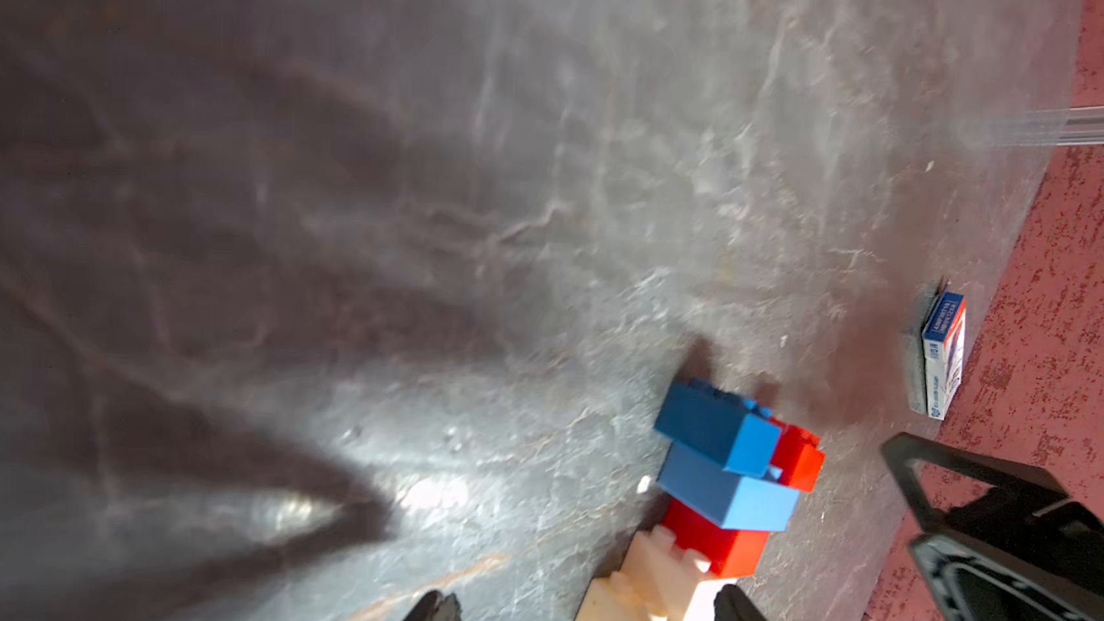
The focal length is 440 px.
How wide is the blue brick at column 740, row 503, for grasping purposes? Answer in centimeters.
1.8
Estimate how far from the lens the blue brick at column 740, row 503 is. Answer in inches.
6.3
